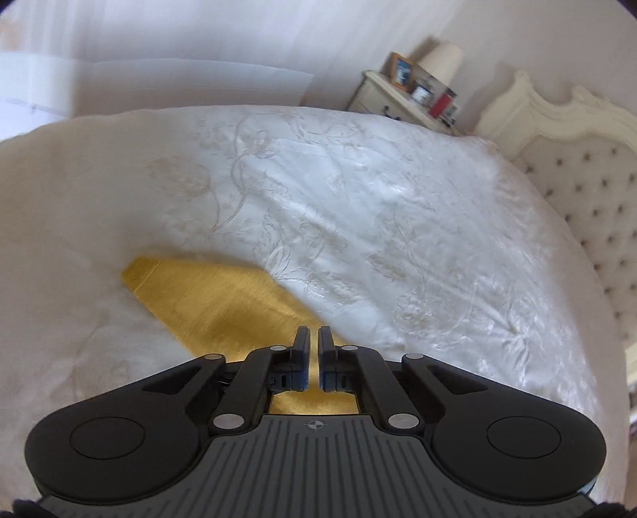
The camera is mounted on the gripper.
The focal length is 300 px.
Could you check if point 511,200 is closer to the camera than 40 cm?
no
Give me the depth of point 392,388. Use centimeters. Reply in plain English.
Maybe 8 cm.
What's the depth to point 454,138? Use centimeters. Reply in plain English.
Somewhere near 79 cm.
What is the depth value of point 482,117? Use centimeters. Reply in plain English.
Point 482,117 sits about 121 cm away.
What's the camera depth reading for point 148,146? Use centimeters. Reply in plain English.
22 cm.
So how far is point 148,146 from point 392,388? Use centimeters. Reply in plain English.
Roughly 27 cm.
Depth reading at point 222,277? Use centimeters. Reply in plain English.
I'd estimate 22 cm.
